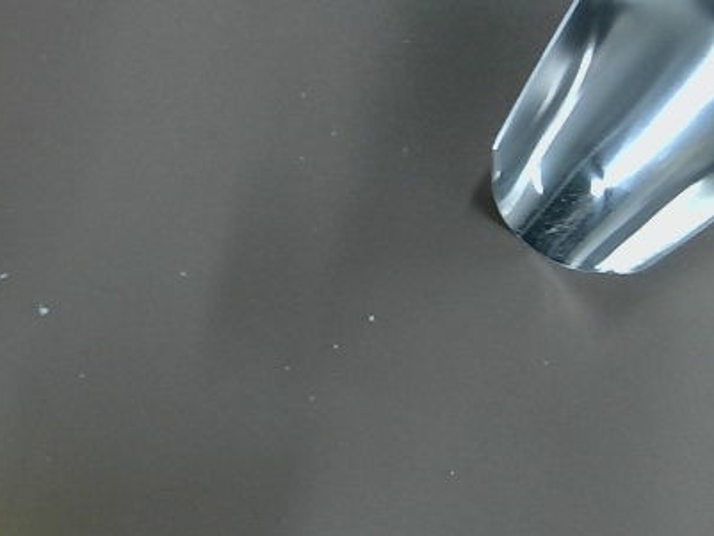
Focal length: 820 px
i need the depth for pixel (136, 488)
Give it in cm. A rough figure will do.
Approx. 29 cm
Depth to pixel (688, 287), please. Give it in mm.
Approx. 304 mm
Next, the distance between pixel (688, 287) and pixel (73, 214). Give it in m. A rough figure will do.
Approx. 0.23 m
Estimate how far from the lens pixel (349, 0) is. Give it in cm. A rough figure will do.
Approx. 31 cm
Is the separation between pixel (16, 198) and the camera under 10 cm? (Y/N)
N
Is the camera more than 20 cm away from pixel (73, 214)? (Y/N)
Y
